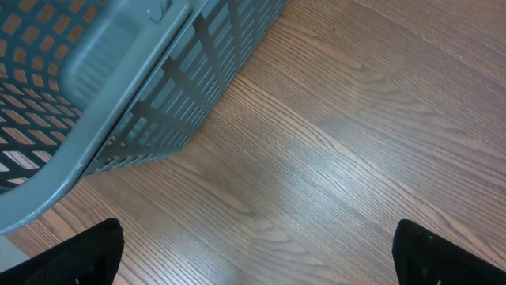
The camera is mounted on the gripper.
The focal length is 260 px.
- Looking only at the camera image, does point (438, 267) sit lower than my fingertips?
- Yes.
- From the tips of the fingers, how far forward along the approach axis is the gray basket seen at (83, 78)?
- 33.8 cm.
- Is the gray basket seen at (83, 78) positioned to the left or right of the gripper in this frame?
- Left.
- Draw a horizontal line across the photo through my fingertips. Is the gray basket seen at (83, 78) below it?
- No.
